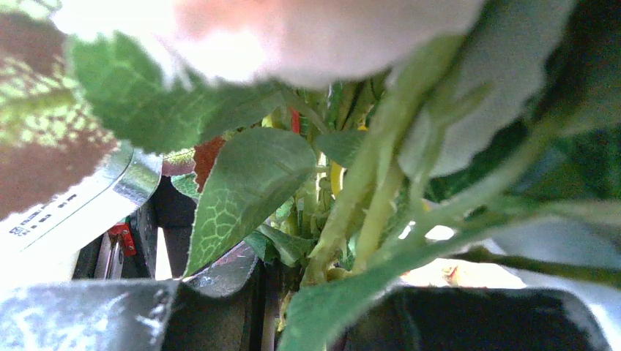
Guess how far the point at (477, 309) is from the lens. (in centimetres)
=> 3 centimeters.
Check whether the point at (307, 170) lies at a greater depth than the point at (142, 306). Return a boolean.
=> True
Which is closer to the camera if you compare the point at (285, 157) and the point at (449, 328)?
=> The point at (449, 328).
Estimate depth: the point at (254, 199). (in centimetres)
=> 10 centimeters.
Does the gap between the lens and the point at (277, 251) exceed 22 centimeters? Return a boolean.
=> False
